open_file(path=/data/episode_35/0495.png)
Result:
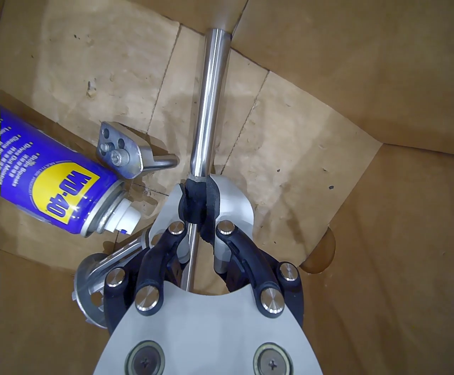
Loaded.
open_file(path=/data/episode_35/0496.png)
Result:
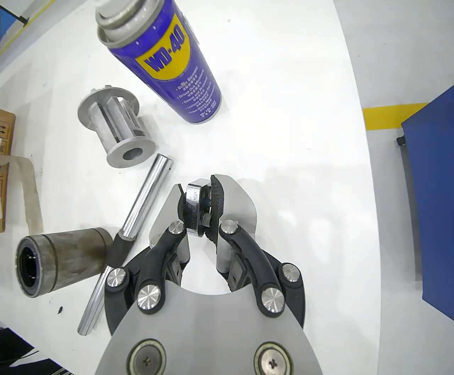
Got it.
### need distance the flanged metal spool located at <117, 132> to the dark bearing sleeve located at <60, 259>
~116 millimeters

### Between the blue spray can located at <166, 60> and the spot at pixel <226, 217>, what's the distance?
~94 millimeters

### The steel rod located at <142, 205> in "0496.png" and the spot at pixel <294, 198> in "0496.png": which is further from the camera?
the steel rod located at <142, 205> in "0496.png"

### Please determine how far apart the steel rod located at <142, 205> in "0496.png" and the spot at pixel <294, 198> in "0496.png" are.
~135 millimeters

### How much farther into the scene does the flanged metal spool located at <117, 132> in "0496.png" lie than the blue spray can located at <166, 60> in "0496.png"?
~48 millimeters

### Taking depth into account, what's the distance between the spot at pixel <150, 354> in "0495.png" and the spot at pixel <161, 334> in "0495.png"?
~7 millimeters

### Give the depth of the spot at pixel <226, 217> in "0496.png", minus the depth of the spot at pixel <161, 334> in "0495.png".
27 millimeters

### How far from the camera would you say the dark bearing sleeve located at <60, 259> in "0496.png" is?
~136 millimeters

